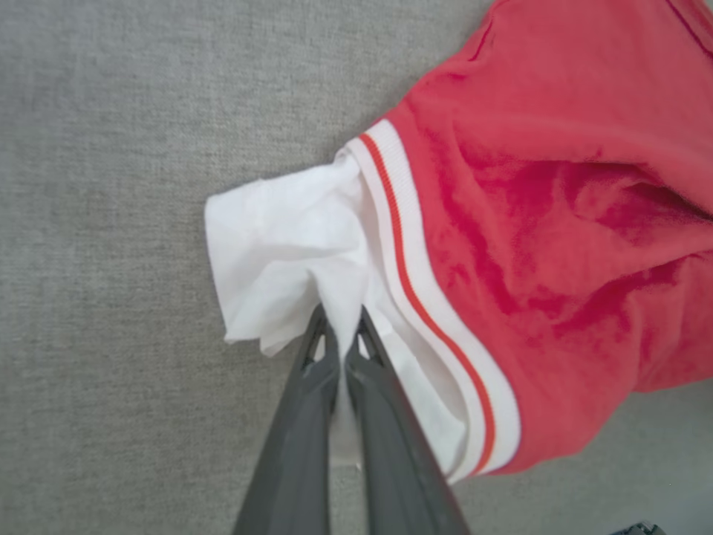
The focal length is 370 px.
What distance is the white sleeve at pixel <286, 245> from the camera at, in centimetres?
I'd say 10.1 cm.
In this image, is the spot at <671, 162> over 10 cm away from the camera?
yes
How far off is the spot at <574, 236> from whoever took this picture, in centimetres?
I'd say 13.9 cm.
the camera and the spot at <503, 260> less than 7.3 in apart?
yes
